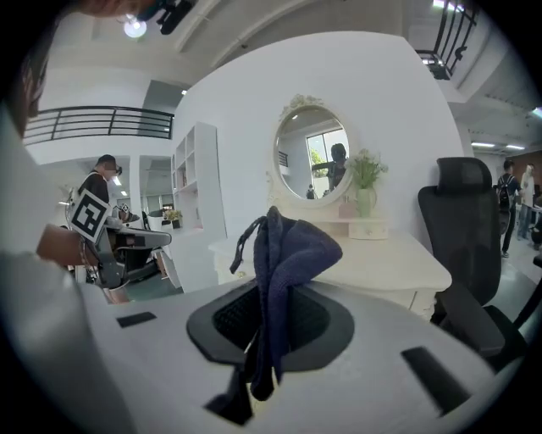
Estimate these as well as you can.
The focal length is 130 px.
delta depth the spot at (195, 283) vs the spot at (372, 175) (cm)?
Answer:
The distance from the camera to the spot at (195, 283) minus the distance to the spot at (372, 175) comes out to 55.0 cm.
What is the distance between the spot at (265, 171) and the spot at (205, 181), measured point to point (cm)?
Answer:
Measured in 3D, the distance from the spot at (265, 171) to the spot at (205, 181) is 67.3 cm.
Order the spot at (305, 148) and the spot at (235, 158) by distance to the camera: which is closest?
Answer:
In the depth comparison of the spot at (305, 148) and the spot at (235, 158), the closer one is the spot at (305, 148).
Find the difference in distance from the camera, the spot at (180, 214) versus the spot at (205, 181). In cm, please.
Answer:
The depth gap between the spot at (205, 181) and the farther spot at (180, 214) is 37.2 cm.
Please tell me the depth of the spot at (265, 171) as seen from the camera. In cm, please.
Answer:
The spot at (265, 171) lies at roughly 89.8 cm from the camera.
